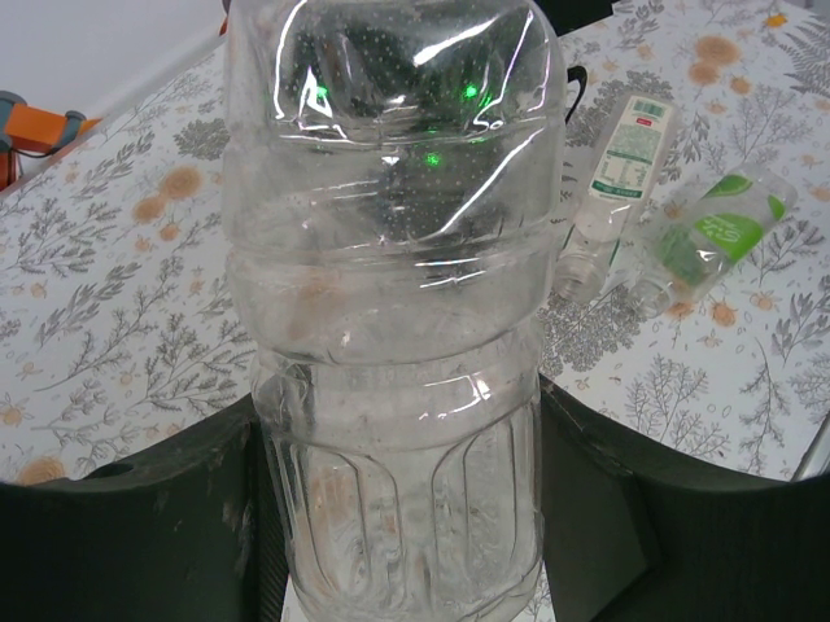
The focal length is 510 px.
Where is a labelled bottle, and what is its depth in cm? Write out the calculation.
Pixel: (623, 161)
Endpoints: (572, 301), (652, 98)
Span in pixels = √((652 − 572)² + (301 − 98)²) = 218 px
Actual span ≈ 19.3 cm
Depth = focal length × actual span ÷ span in pixels = 510 × 19.3 ÷ 218 = 45.2 cm
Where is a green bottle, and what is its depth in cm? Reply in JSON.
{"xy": [707, 233], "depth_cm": 39.0}
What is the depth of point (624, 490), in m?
0.069
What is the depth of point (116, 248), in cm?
47.9
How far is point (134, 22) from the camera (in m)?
0.546
